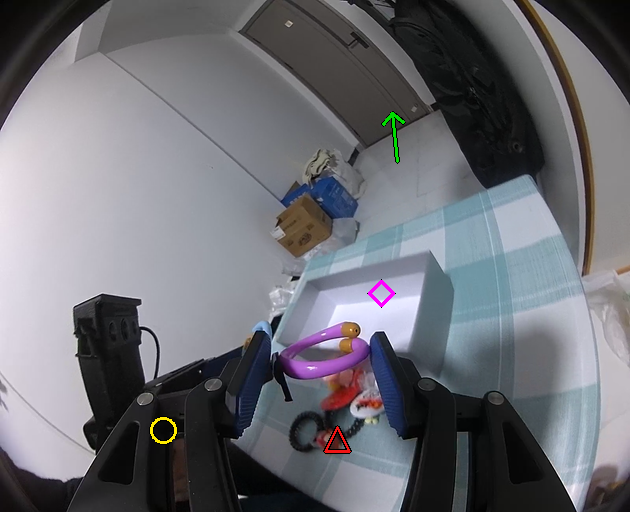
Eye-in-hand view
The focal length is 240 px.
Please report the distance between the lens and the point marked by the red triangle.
approximately 0.192 meters

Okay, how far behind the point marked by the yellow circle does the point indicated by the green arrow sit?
approximately 1.893 meters

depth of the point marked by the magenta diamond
approximately 0.279 meters

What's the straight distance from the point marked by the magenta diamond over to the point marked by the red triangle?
approximately 0.169 meters

